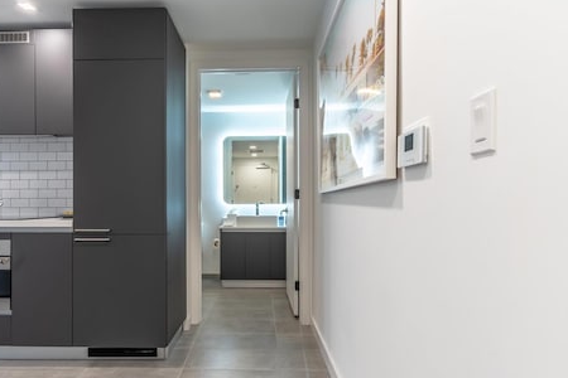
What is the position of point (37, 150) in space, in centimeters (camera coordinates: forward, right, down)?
(310, -201, -31)

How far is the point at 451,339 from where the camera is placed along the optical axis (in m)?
0.97

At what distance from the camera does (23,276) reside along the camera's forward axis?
2.54 m

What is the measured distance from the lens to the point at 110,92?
2.61 m

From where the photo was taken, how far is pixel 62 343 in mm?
2541

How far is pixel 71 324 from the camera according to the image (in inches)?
100

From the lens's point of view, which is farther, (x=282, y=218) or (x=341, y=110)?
(x=282, y=218)

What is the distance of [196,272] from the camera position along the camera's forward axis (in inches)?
136

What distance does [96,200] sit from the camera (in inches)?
101

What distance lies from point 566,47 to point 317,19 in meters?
2.59

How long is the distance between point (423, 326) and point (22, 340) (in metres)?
2.65

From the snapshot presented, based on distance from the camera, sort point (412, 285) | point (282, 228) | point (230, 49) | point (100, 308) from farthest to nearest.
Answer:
point (282, 228) → point (230, 49) → point (100, 308) → point (412, 285)

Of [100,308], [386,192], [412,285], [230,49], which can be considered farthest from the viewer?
[230,49]

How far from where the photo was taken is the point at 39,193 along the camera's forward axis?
309 centimetres

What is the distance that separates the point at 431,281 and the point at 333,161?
1.30 metres

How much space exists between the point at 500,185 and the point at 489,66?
235mm

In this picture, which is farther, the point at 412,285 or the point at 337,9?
the point at 337,9

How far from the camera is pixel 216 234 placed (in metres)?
5.72

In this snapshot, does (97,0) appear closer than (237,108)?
Yes

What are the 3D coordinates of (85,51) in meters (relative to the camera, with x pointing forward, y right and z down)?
(2.61, -1.33, -0.92)

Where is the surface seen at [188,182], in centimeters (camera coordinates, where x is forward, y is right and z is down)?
(340, -83, -6)

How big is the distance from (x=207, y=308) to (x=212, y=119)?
282 cm

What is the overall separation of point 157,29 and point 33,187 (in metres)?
1.64
